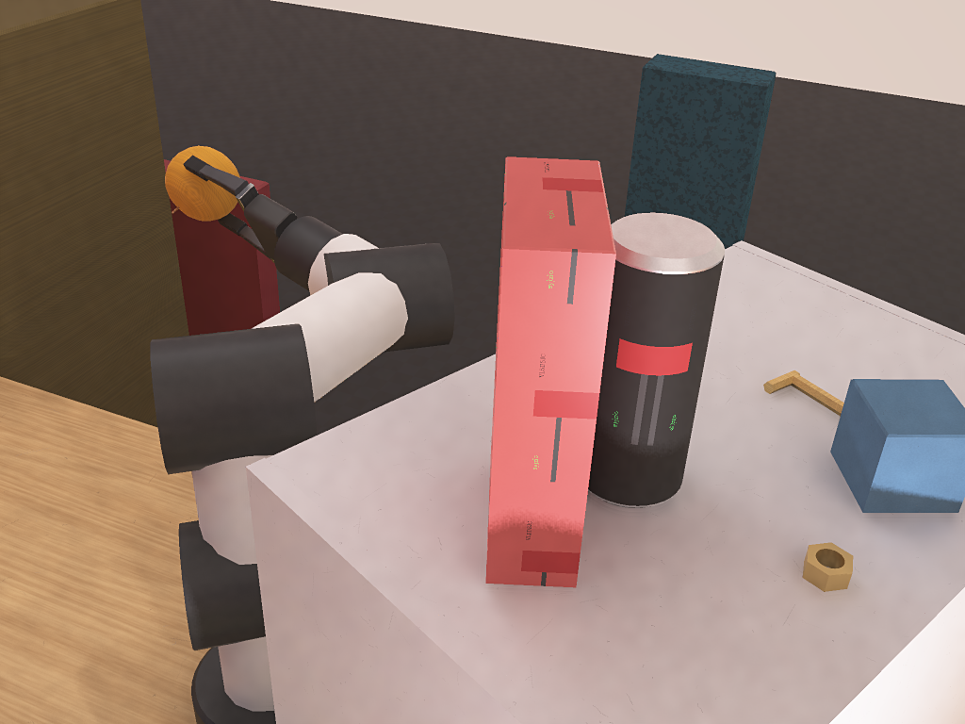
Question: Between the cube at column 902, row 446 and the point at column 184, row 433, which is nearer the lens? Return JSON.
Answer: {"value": "cube at column 902, row 446"}

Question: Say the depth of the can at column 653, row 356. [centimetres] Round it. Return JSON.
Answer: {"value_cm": 43}

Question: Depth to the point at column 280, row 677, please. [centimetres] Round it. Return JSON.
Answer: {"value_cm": 57}

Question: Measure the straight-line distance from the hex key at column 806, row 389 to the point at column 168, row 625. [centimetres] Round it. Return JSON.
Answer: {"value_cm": 68}

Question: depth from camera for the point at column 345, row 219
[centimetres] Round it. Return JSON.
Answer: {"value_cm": 325}

